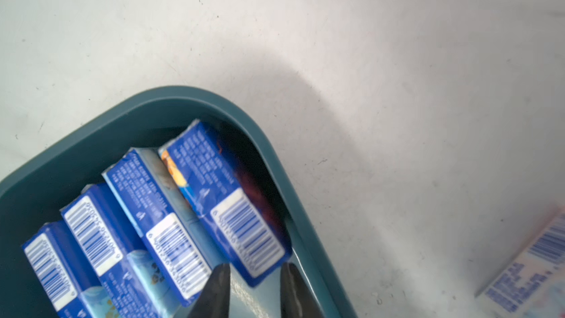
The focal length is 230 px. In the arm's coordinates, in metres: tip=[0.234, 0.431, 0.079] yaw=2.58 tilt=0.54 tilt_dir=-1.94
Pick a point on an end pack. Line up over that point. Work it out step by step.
End pack: at (237, 211)
Where the gripper would land: (258, 269)
Error right in the image ≈ -0.011 m
Error up in the image ≈ 0.024 m
Image right, in the arm's axes = (cos(yaw), sin(yaw)) = (cos(2.58), sin(2.58)) = (-0.846, 0.533)
Image up, in the arm's axes = (-sin(yaw), cos(yaw)) = (-0.533, -0.846)
Move = error right * image right + error up * image up = -0.011 * (-0.846, 0.533) + 0.024 * (-0.533, -0.846) = (-0.003, -0.026) m
Goal = tip + move = (0.234, 0.431) + (-0.003, -0.026) = (0.231, 0.405) m
Length of the move = sqrt((-0.003)^2 + (-0.026)^2) = 0.026 m
Lined up already (within 0.02 m)? 0.026 >= 0.02, so no
